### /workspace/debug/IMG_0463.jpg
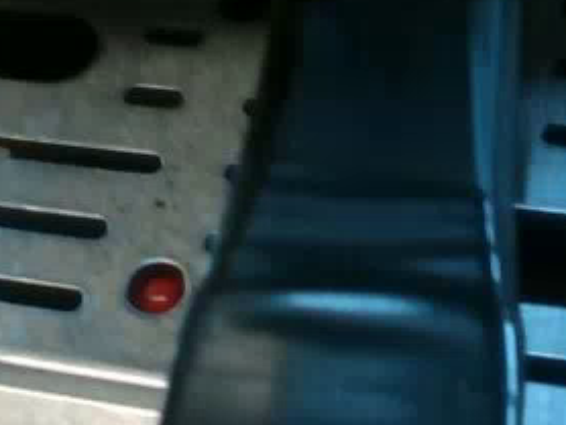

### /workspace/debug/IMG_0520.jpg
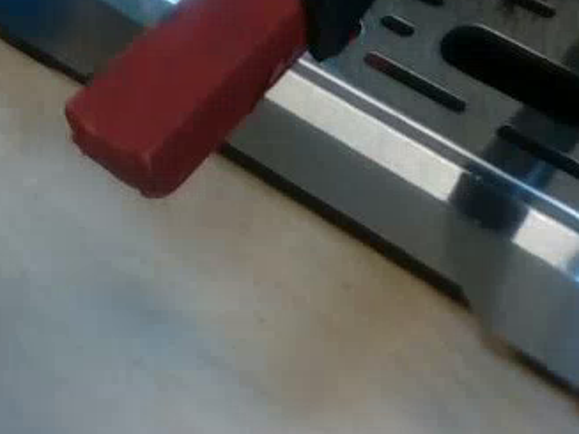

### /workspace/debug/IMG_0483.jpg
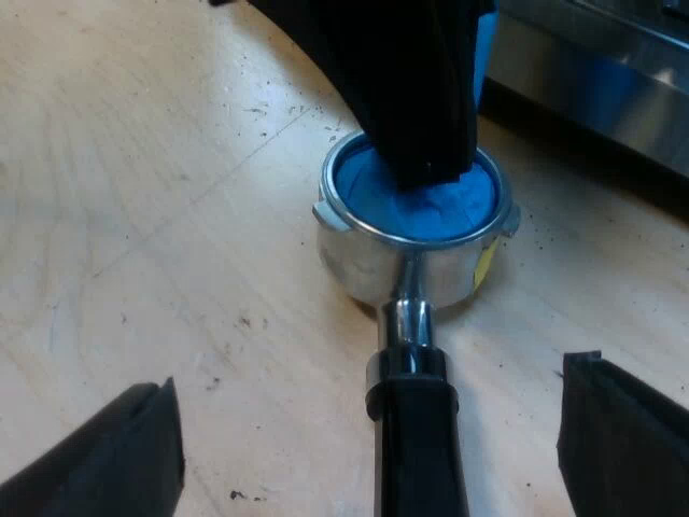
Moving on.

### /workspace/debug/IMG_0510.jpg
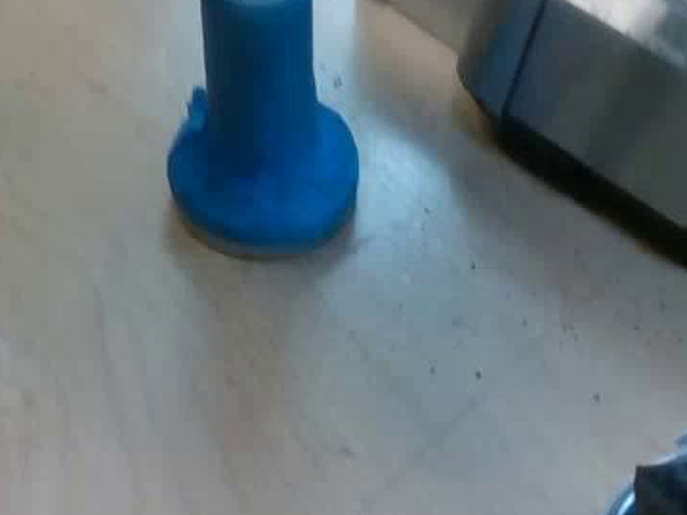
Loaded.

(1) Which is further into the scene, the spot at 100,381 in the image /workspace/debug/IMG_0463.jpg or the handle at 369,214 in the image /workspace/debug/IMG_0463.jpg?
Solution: the spot at 100,381 in the image /workspace/debug/IMG_0463.jpg
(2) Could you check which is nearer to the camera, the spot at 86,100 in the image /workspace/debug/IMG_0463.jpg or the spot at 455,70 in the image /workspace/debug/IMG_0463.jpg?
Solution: the spot at 455,70 in the image /workspace/debug/IMG_0463.jpg
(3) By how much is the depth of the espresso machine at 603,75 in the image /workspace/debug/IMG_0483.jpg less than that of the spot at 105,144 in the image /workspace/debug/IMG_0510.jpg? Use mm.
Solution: 101 millimetres
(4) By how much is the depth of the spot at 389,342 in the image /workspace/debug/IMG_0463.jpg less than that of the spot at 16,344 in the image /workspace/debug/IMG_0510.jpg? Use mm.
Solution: 190 millimetres
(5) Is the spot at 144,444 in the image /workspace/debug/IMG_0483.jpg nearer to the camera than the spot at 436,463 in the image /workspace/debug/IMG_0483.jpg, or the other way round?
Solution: the spot at 144,444 in the image /workspace/debug/IMG_0483.jpg
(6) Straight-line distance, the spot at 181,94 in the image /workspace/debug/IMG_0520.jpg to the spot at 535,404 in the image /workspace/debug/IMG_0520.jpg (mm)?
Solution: ~176 millimetres
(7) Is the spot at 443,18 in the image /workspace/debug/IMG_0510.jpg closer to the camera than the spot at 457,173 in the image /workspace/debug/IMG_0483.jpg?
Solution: no
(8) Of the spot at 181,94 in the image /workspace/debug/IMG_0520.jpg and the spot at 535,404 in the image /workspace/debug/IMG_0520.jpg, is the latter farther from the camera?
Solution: yes
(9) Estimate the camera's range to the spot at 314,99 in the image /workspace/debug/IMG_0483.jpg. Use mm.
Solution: ~289 millimetres
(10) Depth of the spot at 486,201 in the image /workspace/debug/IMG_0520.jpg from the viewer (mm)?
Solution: ~305 millimetres
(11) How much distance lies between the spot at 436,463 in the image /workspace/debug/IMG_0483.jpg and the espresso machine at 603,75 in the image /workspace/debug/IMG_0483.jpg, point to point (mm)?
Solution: ~143 millimetres
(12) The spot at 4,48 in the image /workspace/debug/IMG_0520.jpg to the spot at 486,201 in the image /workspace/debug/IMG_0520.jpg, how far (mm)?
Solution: ~216 millimetres
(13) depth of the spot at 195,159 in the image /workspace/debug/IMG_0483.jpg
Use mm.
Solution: ~270 millimetres
